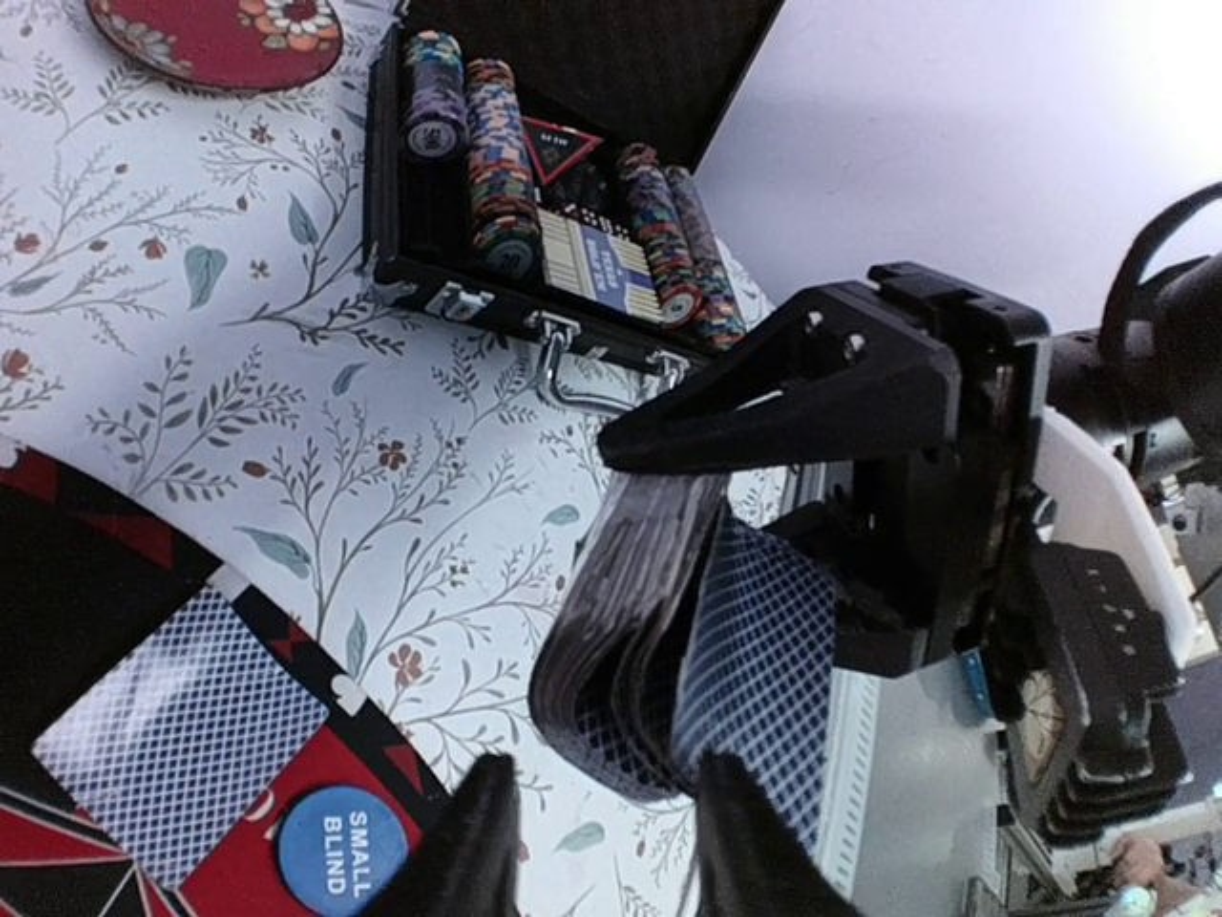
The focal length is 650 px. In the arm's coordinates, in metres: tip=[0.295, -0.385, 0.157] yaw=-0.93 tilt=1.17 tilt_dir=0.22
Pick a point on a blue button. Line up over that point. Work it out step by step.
Blue button: pixel (340, 845)
Spot straight below the gripper: (305, 773)
Gap right in the picture ≈ 0.014 m
Gap up in the picture ≈ -0.023 m
Picture right, in the arm's axes = (cos(yaw), sin(yaw)) = (cos(-0.93), sin(-0.93)) = (0.598, -0.802)
Picture up, in the arm's axes = (-sin(yaw), cos(yaw)) = (0.802, 0.598)
Move = gap right × picture right + gap up × picture up = 0.014 × (0.598, -0.802) + (-0.023) × (0.802, 0.598) = (-0.010, -0.025) m
New position = tip + move = (0.295, -0.385) + (-0.010, -0.025) = (0.285, -0.410) m
Distance to move = √((-0.010)² + (-0.025)²) = 0.027 m
Lined up before moving (within 0.02 m)? 0.027 ≥ 0.02, so no
